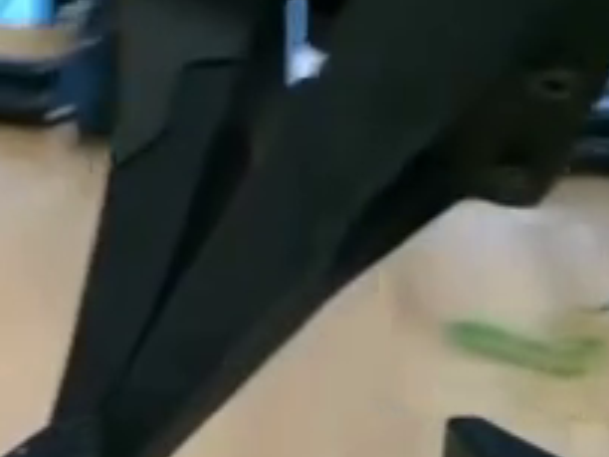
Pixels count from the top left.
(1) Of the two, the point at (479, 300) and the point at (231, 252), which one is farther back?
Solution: the point at (479, 300)
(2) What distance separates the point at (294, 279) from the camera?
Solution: 113 millimetres
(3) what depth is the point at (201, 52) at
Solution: 120 millimetres
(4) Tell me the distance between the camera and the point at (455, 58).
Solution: 114 millimetres
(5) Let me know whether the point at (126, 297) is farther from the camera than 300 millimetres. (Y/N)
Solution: N
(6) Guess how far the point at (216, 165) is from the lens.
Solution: 121 millimetres
